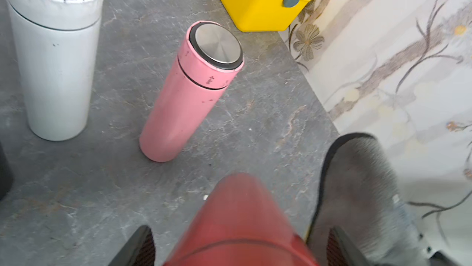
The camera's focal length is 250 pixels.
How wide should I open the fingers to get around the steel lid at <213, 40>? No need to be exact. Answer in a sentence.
I'd estimate 55 millimeters.
